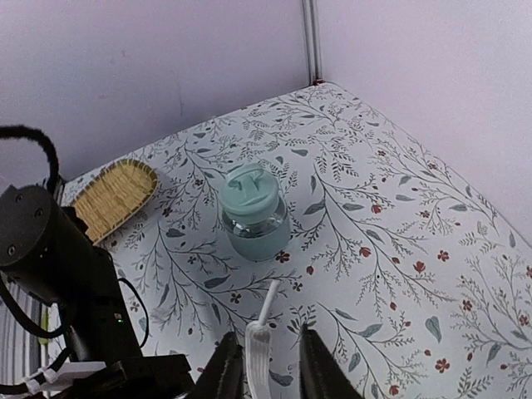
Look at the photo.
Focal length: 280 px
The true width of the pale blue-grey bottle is 7.5 centimetres.
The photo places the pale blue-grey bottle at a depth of 30.0 centimetres.
